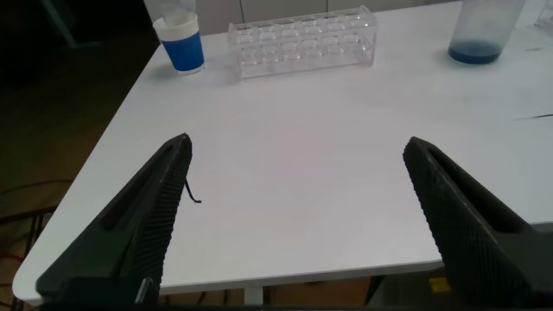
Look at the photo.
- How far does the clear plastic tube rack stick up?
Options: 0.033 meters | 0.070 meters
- 0.070 meters
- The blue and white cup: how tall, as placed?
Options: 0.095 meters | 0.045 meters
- 0.095 meters
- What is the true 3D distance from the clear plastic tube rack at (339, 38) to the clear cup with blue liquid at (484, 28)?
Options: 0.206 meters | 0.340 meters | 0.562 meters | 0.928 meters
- 0.206 meters
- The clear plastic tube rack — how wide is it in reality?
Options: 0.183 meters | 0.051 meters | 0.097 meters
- 0.097 meters
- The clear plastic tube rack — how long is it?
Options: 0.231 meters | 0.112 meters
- 0.231 meters
